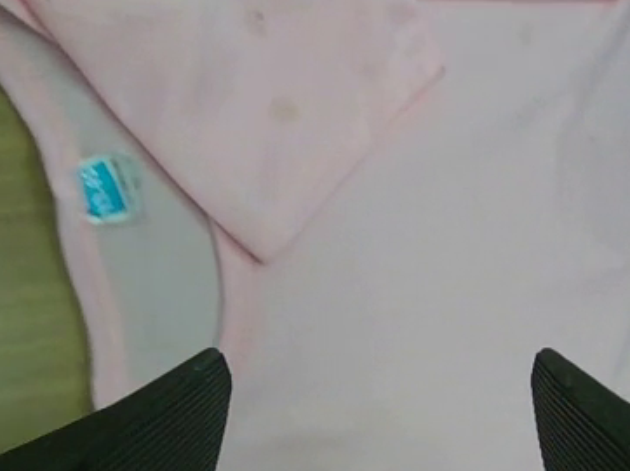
How wide is the small blue neck label @ x=108, y=178 where the fingers would close on it? Roughly is fine.
Answer:
Approx. 2 cm
If you measured from the camera, would the cloth @ x=444, y=131 or the small blue neck label @ x=108, y=178 be closer?
Answer:
The small blue neck label
